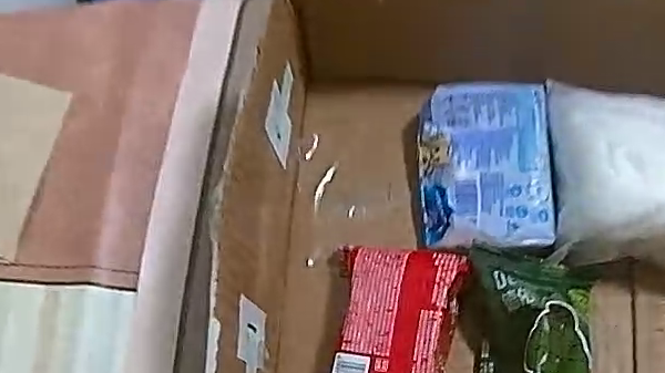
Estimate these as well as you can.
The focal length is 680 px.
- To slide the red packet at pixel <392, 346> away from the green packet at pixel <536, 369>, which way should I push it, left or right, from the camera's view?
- left
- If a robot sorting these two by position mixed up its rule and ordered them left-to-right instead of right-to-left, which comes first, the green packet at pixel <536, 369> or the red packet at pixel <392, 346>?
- the red packet
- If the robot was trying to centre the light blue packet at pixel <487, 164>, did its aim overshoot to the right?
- no
